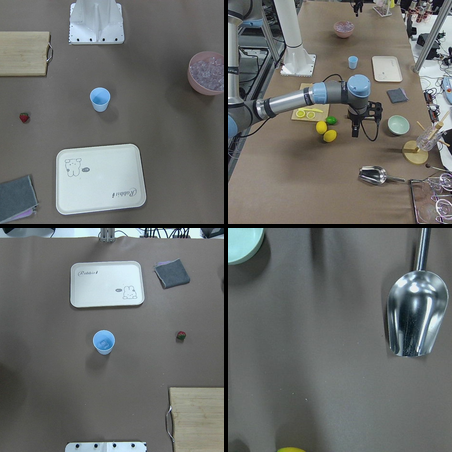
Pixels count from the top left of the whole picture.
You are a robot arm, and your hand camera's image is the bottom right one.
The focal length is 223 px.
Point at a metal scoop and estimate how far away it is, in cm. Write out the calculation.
Pixel: (418, 314)
Edge pixels: (396, 281), (448, 299)
Size in pixels = sqrt((448 - 396)**2 + (299 - 281)**2) = 55 px
Physical size ~ 9.0 cm
Depth = focal length * physical size / size in pixels = 223 * 9.0 / 55 = 36.5 cm
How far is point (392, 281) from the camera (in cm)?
41.1
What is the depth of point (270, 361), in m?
0.420
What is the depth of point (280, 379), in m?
0.418
